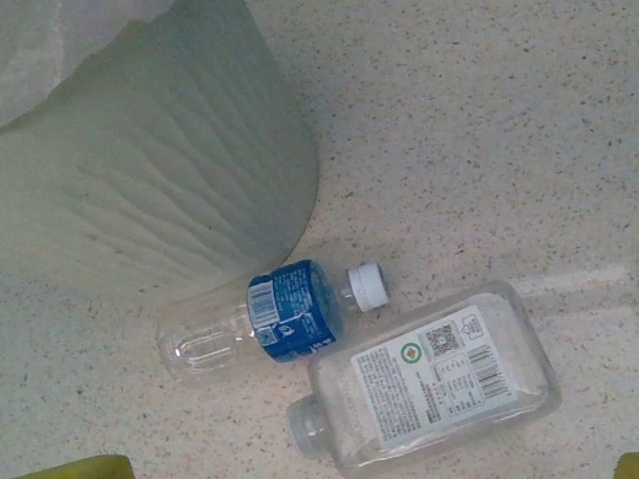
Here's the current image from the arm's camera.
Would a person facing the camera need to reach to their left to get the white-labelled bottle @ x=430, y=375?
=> yes
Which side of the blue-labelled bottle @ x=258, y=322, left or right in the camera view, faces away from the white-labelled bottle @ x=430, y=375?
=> left
